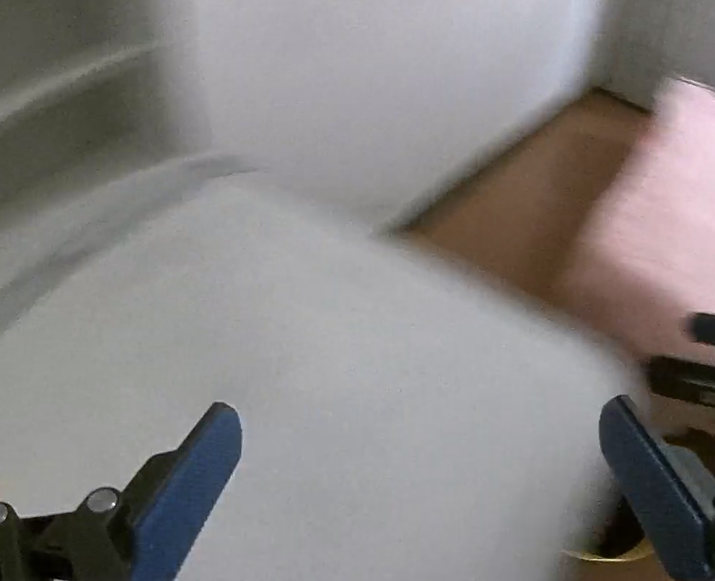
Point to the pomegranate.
Pomegranate not found

